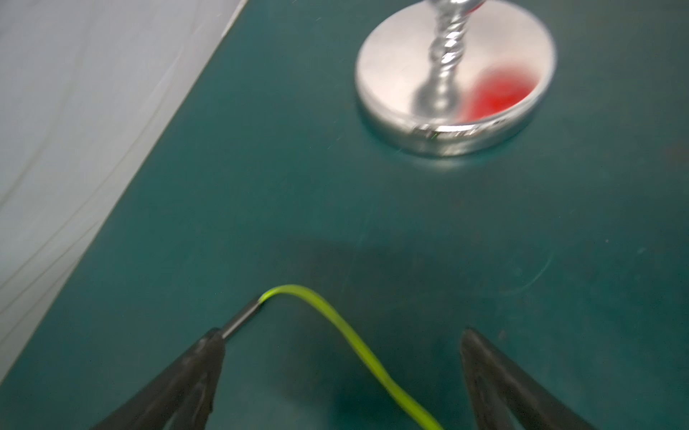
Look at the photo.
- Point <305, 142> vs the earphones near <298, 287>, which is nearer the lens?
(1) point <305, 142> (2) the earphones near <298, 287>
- 2
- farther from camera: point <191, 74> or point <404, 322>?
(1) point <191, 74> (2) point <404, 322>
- 1
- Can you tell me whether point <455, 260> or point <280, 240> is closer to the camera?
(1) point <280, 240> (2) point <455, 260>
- 2
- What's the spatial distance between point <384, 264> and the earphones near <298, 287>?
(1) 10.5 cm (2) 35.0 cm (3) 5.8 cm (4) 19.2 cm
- 3
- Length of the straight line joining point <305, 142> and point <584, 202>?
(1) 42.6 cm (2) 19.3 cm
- 2
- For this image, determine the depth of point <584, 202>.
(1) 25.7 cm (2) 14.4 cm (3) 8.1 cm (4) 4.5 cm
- 2
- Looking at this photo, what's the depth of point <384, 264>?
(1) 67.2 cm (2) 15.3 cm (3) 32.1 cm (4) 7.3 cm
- 2
